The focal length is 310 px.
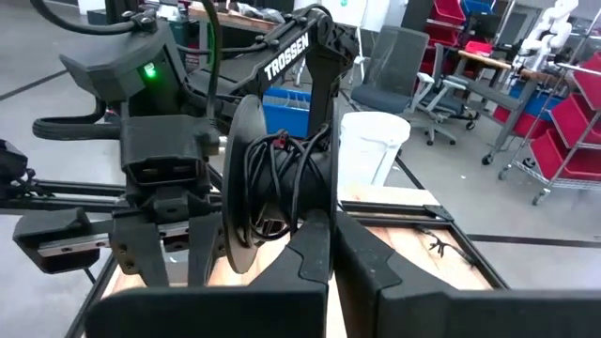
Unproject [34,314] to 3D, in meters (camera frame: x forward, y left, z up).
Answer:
(1.150, 1.023, -0.552)

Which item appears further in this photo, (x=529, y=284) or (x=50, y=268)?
(x=529, y=284)

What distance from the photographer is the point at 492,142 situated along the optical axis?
12.920ft

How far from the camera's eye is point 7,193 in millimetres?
568

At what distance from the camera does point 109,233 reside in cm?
20.5

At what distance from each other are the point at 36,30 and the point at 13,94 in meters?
2.74

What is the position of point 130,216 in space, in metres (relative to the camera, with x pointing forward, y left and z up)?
(0.212, 0.120, -0.032)

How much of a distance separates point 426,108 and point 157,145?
3.69 metres

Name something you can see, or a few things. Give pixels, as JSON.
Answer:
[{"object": "wire-wound disc", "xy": [246, 178]}]

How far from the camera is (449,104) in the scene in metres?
3.51

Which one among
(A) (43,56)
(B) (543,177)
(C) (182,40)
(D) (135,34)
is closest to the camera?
(D) (135,34)

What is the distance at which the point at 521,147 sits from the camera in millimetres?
3017

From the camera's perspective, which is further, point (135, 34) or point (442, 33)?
point (442, 33)

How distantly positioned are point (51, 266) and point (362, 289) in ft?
0.80

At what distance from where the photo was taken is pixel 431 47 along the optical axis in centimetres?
368.9

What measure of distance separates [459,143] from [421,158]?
927 mm

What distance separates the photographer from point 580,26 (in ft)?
8.85

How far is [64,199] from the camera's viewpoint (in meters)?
0.61
